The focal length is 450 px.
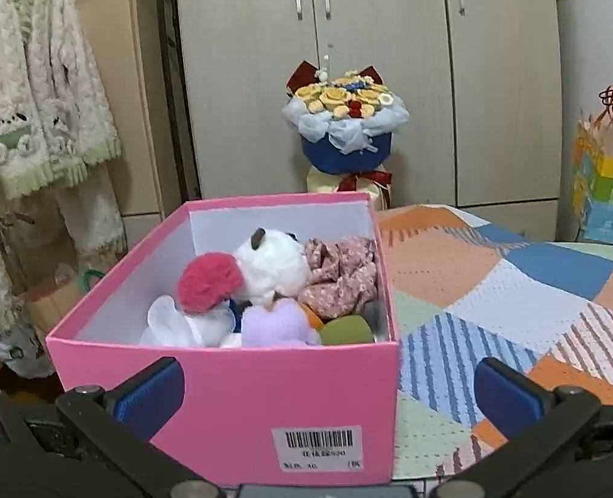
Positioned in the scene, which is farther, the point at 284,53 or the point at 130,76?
the point at 130,76

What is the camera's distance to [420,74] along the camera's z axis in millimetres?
1100

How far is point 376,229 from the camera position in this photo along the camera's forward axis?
36.8 cm

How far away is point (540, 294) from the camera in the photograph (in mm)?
447

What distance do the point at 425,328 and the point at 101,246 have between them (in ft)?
3.731

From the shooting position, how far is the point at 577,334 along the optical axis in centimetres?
37.0

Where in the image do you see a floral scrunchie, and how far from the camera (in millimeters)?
[343,269], 397 millimeters

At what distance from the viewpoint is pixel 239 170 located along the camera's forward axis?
1.191m

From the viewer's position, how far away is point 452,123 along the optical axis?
1.145 metres

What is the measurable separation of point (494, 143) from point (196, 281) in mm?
1054

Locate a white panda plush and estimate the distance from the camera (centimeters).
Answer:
[271, 262], 39.3 centimeters

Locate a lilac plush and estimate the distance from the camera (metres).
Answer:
[276,323], 0.333 metres

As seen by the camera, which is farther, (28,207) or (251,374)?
(28,207)

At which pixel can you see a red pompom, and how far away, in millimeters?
(209, 281), 367 millimeters

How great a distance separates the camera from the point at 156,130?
1293 millimetres

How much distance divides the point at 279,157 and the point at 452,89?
1.635ft

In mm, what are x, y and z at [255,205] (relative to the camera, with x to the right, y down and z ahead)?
(-55, -47, 484)

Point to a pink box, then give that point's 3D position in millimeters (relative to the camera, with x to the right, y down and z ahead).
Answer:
[258,397], at (-25, 77, 226)

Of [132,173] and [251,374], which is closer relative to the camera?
[251,374]

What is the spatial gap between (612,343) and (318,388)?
0.303 m

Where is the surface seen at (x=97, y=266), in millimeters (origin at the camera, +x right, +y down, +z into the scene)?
(-591, 48, 1189)

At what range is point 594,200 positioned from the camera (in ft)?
2.651
